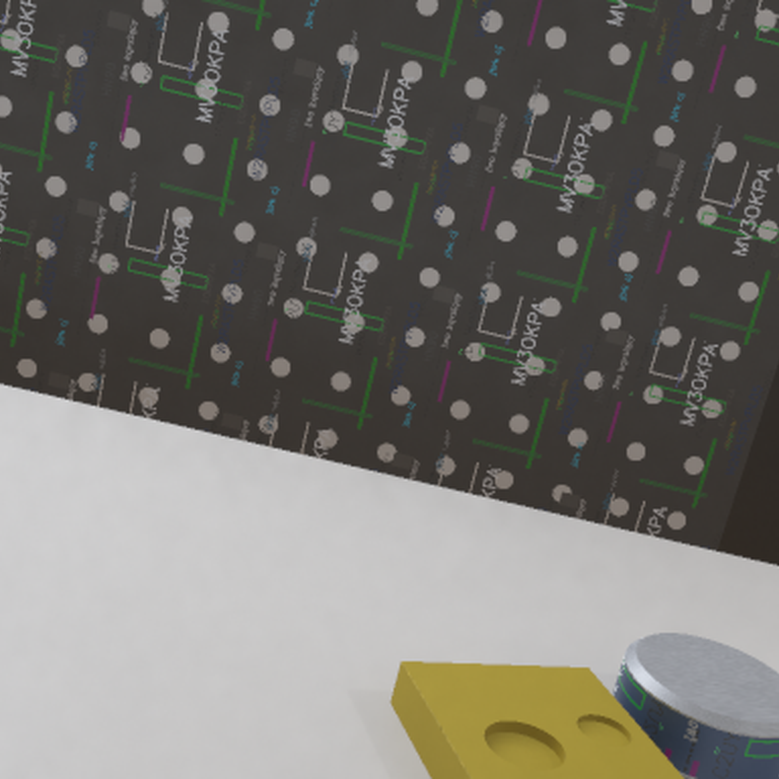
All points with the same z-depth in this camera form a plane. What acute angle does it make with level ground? around 76 deg
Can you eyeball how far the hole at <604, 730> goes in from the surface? around 3 mm
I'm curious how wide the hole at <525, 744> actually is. around 33 mm
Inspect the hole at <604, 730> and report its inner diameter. around 24 mm
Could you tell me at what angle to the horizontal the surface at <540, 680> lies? around 0 deg
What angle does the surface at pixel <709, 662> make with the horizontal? around 0 deg
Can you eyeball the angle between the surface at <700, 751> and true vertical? around 0 deg
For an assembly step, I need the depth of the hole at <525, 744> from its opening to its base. around 5 mm
